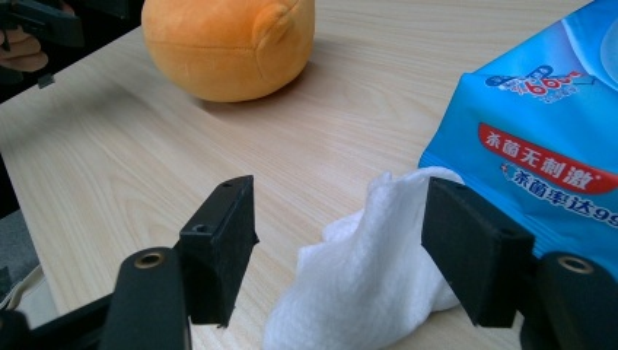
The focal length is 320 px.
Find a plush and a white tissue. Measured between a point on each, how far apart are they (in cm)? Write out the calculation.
Plush: at (231, 47), depth ~ 22.3 cm
White tissue: at (368, 289), depth ~ 12.2 cm
Gap in the image plane ~ 15.5 cm
Depth gap = 22.3 - 12.2 = 10.1 cm
Distance = sqrt(gap in the image plane**2 + depth gap**2) = sqrt(15.5**2 + 10.1**2) = 18.5 cm
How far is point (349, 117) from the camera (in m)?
0.236
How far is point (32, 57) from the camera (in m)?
0.305
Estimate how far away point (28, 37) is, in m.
0.291
